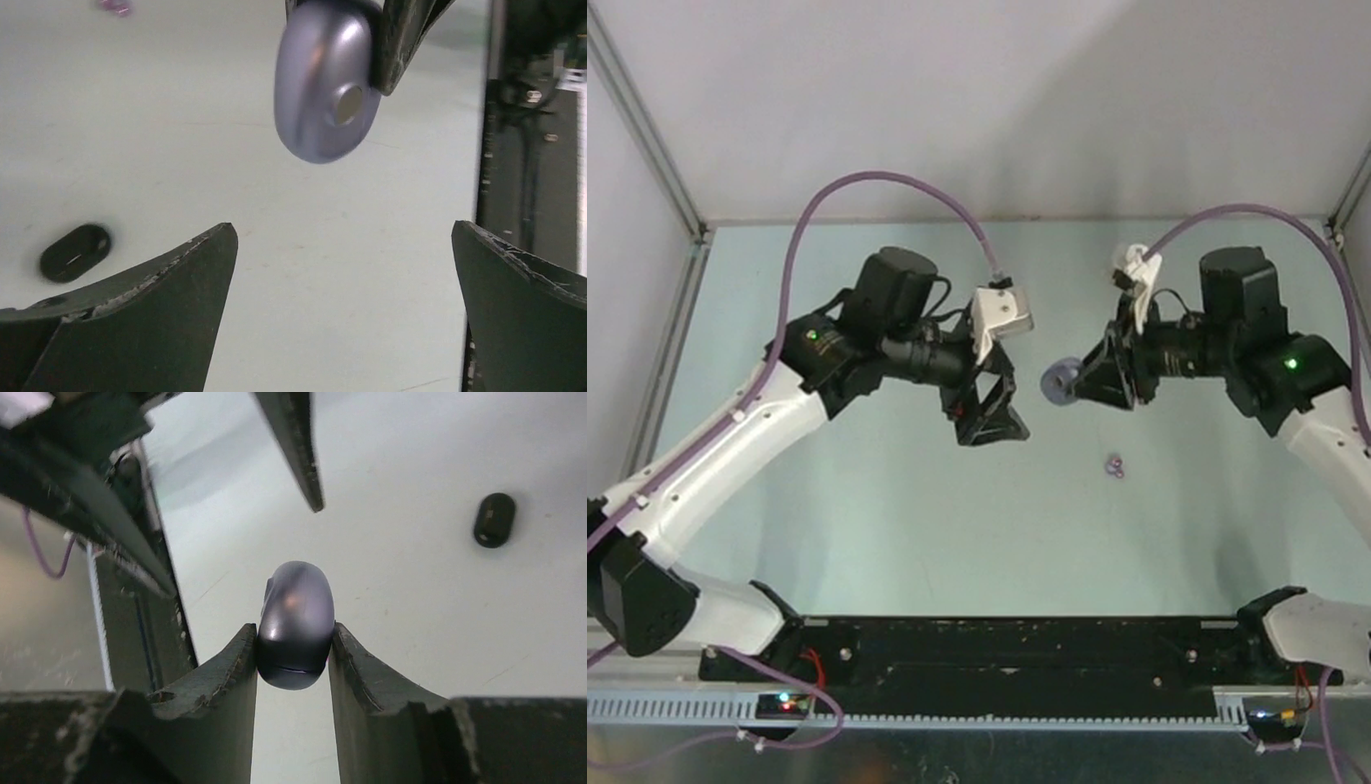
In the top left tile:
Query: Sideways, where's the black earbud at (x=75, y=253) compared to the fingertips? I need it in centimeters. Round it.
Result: 25 centimeters left
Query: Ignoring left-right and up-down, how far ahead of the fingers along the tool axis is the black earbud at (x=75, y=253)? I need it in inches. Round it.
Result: around 4 inches
